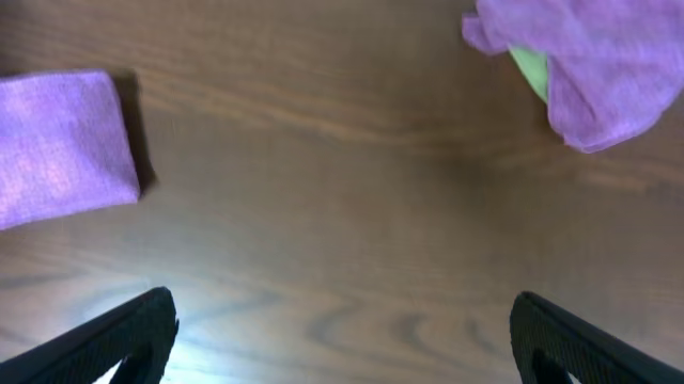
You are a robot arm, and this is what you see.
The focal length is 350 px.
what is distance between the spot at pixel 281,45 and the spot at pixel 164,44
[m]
roughly 0.131 metres

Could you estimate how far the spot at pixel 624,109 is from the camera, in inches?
Somewhere near 16.1 inches.

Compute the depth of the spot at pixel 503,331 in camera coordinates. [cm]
The depth is 38.5 centimetres.

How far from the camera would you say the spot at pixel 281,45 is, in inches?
Maybe 15.9 inches.

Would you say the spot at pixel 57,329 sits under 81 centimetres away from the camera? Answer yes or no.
yes

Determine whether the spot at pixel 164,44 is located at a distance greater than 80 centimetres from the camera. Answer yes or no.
no

